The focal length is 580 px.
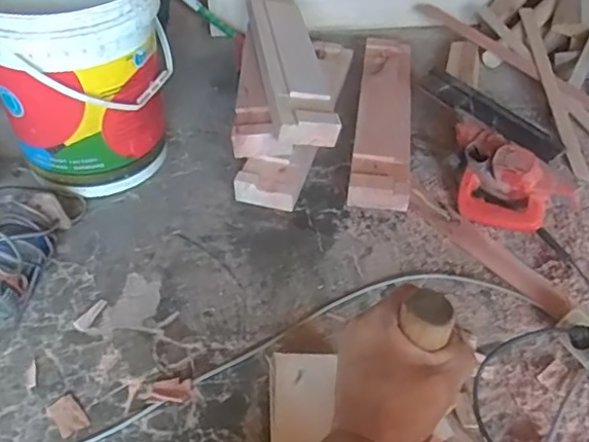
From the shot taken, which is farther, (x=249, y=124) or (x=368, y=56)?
(x=368, y=56)

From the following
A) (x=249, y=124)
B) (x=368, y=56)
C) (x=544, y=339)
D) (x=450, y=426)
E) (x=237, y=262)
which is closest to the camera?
(x=450, y=426)

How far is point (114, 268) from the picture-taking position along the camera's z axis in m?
0.979

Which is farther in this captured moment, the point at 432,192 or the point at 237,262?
the point at 432,192

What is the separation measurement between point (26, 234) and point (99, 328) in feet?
0.625

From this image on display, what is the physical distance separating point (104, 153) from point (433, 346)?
797 millimetres

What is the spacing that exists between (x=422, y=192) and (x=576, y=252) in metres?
0.286

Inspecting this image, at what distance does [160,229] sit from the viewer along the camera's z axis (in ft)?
3.406

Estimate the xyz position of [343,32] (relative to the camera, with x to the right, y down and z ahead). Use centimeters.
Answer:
(12.7, -48.6, 148.2)

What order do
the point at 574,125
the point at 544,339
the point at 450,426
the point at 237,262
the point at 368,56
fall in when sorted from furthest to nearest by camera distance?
the point at 368,56, the point at 574,125, the point at 237,262, the point at 544,339, the point at 450,426

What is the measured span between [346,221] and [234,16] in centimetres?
66.7

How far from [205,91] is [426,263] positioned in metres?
0.660

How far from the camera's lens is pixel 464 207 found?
106.1 centimetres

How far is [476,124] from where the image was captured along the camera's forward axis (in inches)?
42.01

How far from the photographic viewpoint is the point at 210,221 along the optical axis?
3.462 ft

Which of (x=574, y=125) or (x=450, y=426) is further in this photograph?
(x=574, y=125)

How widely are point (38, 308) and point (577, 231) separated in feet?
3.051

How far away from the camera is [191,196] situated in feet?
3.631

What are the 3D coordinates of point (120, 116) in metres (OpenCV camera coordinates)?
(-0.300, -0.181, 1.005)

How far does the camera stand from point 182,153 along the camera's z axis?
119.2cm

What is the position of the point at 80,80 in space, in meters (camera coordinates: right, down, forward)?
(-0.334, -0.219, 0.907)

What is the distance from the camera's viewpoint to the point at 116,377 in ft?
2.775

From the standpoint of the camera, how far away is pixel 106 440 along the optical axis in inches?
30.80
